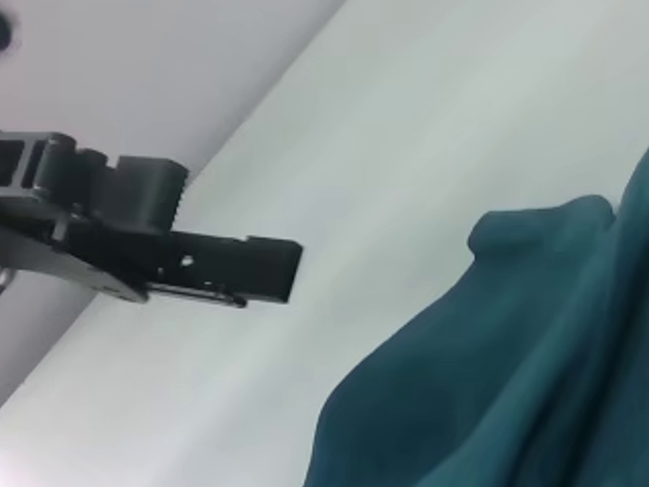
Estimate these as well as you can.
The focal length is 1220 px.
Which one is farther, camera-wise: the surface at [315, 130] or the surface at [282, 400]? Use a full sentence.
Checking the surface at [315, 130] against the surface at [282, 400], the farther from the camera turns out to be the surface at [315, 130].
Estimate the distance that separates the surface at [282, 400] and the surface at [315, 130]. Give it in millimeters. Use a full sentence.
A straight line from the surface at [282, 400] to the surface at [315, 130] would be 221 millimeters long.
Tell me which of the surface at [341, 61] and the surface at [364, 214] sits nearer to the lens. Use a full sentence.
Out of the surface at [341, 61] and the surface at [364, 214], closest to the camera is the surface at [364, 214].
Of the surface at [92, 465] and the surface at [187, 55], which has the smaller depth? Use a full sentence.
Between the surface at [92, 465] and the surface at [187, 55], the one that comes first in depth is the surface at [92, 465].
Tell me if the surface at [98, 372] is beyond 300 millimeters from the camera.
yes
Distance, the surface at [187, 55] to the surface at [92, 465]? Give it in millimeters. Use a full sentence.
The distance separating the surface at [187, 55] and the surface at [92, 465] is roughly 288 millimeters.
